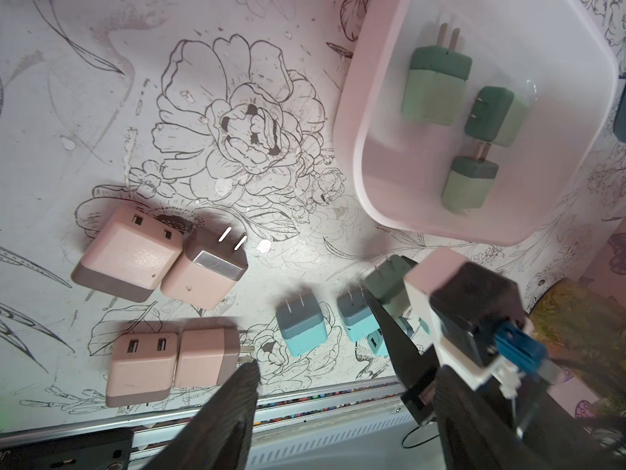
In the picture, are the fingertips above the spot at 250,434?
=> yes
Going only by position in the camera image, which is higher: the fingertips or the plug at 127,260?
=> the plug at 127,260
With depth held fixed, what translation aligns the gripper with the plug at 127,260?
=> left 5.2 inches and up 0.1 inches
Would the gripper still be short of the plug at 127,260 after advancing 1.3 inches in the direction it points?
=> yes
